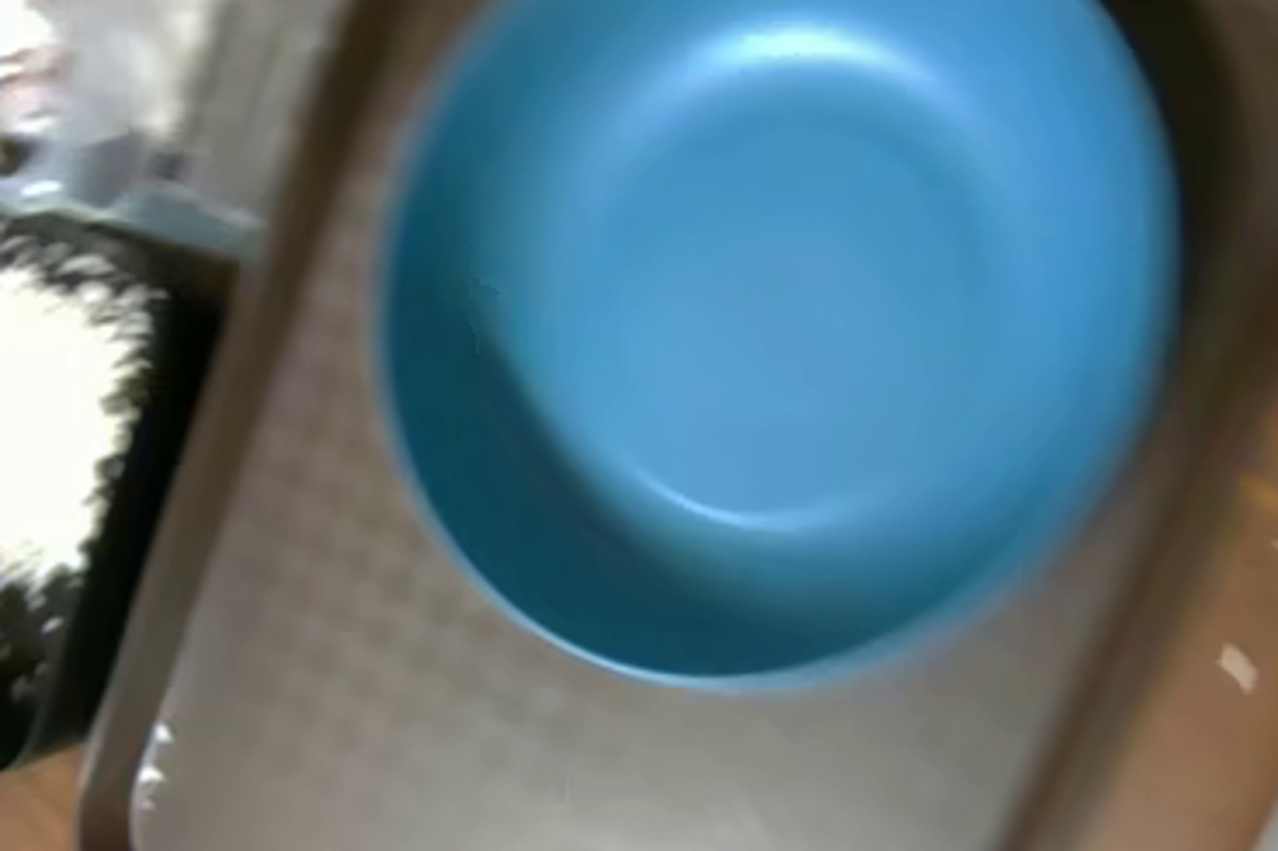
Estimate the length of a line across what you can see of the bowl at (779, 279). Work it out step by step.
Real size ≈ 20.1 cm
Edge pixels: (380, 326), (1168, 326)
Apparent size = 1168 - 380 = 788 px
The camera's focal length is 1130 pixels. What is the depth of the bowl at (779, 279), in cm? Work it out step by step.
Depth = focal length × real size / apparent size = 1130 × 20.1 / 788 = 28.8 cm
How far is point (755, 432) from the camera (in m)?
0.320
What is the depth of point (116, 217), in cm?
32.7
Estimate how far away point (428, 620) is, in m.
0.360
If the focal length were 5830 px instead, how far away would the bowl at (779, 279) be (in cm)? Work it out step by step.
Depth = focal length × real size / apparent size = 5830 × 20.1 / 788 = 148.7 cm
